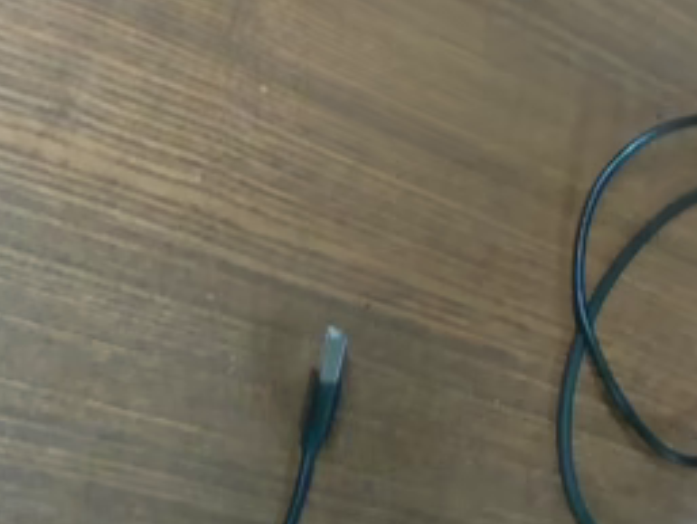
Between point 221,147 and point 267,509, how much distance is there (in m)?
0.099

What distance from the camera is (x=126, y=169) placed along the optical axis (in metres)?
0.229

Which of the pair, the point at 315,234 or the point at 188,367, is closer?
the point at 188,367

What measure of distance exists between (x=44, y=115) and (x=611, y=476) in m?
0.205

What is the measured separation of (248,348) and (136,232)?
43 millimetres

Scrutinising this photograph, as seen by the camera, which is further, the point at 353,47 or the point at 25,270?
the point at 353,47

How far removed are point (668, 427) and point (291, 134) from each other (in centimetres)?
16.2

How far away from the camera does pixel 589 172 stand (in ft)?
0.976

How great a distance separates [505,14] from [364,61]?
5.6 cm

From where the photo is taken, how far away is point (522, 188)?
284mm

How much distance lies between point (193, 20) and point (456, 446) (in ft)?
0.471

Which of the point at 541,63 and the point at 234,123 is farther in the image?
the point at 541,63

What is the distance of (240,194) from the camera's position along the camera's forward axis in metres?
0.242

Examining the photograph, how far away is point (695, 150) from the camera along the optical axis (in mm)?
320

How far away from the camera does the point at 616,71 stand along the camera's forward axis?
30.8 centimetres

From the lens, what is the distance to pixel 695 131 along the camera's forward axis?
32.1 centimetres

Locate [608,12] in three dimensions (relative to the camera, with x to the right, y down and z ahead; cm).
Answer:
(8.9, -8.5, 30.9)

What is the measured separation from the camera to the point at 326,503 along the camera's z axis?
24.2cm

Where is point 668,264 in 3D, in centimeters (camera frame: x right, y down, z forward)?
(11.0, 0.1, 30.8)

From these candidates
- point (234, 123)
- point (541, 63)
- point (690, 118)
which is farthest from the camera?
point (690, 118)

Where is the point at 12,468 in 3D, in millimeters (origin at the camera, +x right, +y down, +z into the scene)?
(-82, 50, 207)

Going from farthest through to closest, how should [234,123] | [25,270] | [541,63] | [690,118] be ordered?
[690,118] > [541,63] > [234,123] > [25,270]

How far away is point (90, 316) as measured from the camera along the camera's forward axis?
0.220 m
